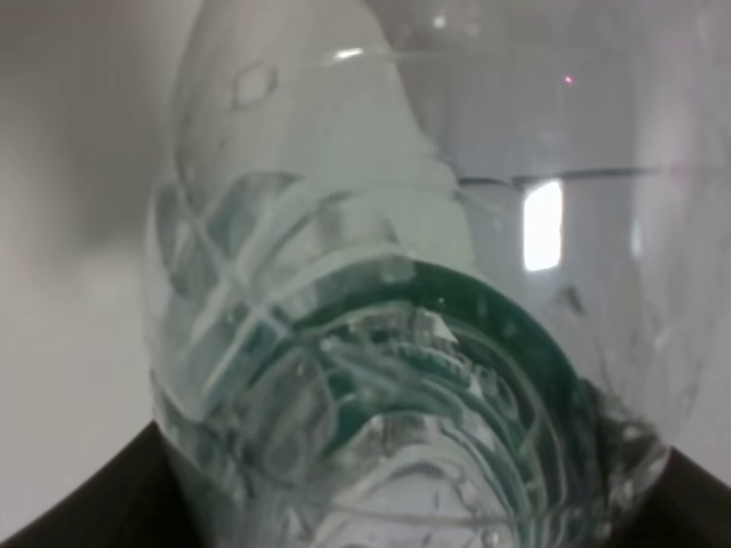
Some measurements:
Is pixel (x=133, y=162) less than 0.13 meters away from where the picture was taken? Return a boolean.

false

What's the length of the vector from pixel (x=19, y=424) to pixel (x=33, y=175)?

approx. 0.078 meters

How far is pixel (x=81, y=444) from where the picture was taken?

approx. 0.237 meters

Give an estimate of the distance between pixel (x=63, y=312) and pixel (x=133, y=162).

approx. 0.053 meters

